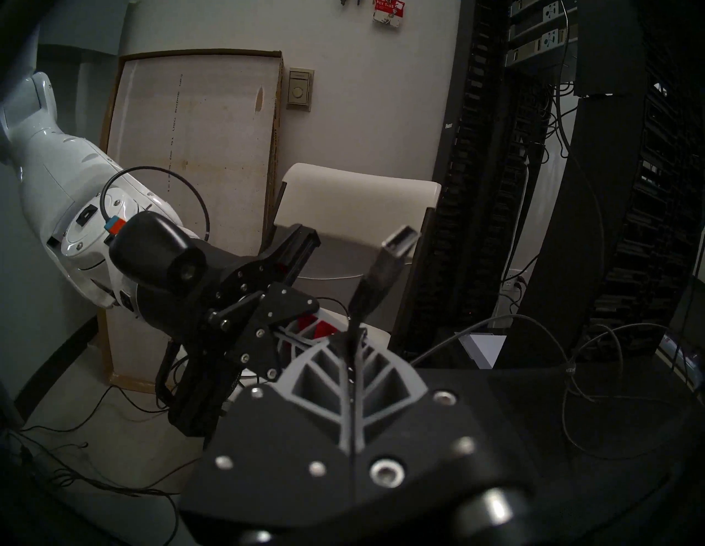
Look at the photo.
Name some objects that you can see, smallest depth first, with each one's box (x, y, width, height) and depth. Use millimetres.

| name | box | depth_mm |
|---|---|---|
| red object | [313, 321, 25, 18] | 149 |
| red object | [375, 0, 30, 18] | 785 |
| red white box | [373, 0, 32, 28] | 791 |
| white folding chair | [274, 163, 166, 179] | 798 |
| brown framed white board | [99, 50, 184, 342] | 814 |
| black server rack | [390, 0, 161, 357] | 856 |

